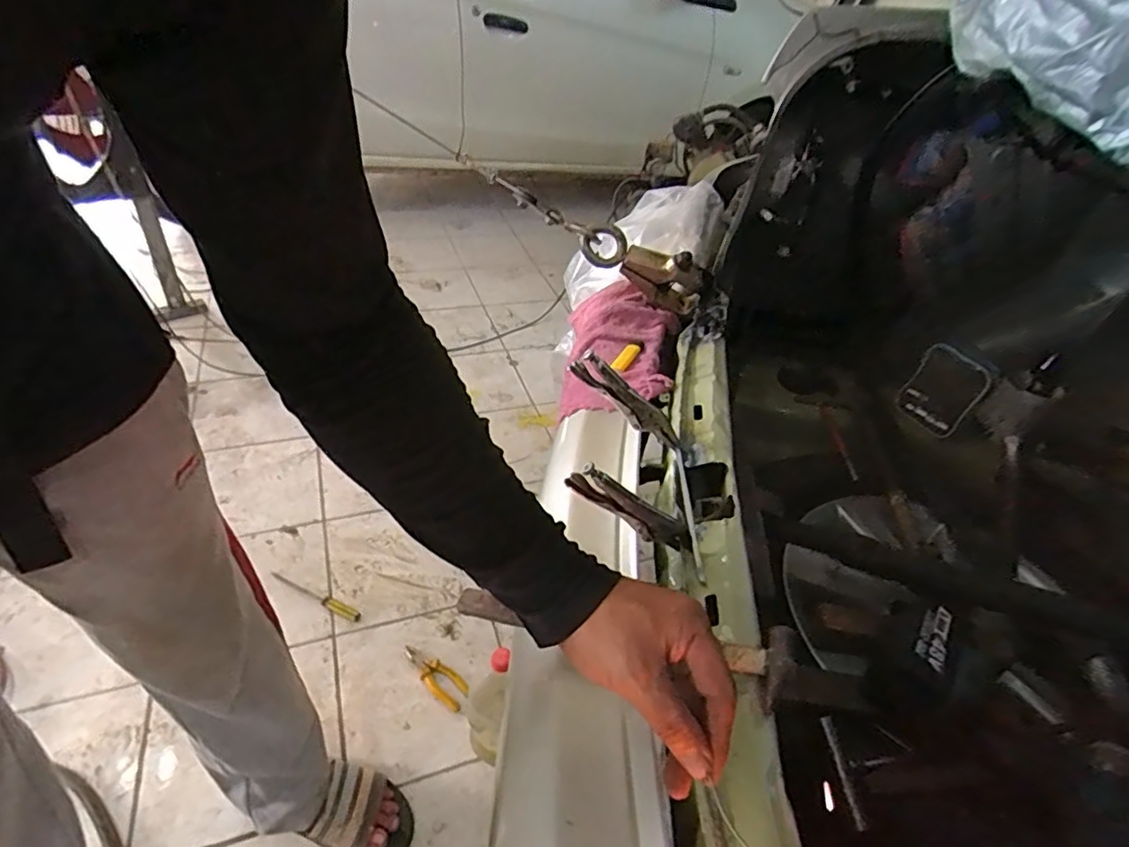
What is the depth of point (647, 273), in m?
0.863
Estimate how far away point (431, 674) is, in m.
1.107
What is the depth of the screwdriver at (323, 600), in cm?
121.0
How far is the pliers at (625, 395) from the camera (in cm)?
62.2
